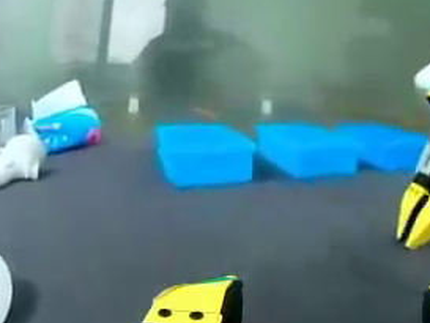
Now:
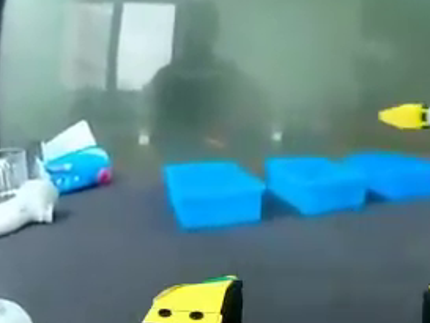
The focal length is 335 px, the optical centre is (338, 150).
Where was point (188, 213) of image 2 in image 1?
[178, 172]
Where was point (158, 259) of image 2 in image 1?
[145, 219]
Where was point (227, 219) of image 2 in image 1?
[218, 181]
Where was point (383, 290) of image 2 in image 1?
[375, 254]
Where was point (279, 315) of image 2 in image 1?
[268, 275]
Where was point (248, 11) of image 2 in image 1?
out of view
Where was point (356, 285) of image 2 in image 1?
[347, 249]
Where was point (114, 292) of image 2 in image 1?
[99, 250]
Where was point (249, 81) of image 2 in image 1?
[245, 50]
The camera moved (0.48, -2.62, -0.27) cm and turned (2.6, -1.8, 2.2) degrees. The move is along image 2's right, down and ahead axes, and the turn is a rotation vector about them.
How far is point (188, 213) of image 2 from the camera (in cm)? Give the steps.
Same point in image 1: (178, 172)
Lens distortion: too large to triangulate
Depth by eye: about 38.2 cm
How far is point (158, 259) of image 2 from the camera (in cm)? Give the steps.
Same point in image 1: (145, 219)
Lens distortion: too large to triangulate
Depth by eye: about 34.4 cm
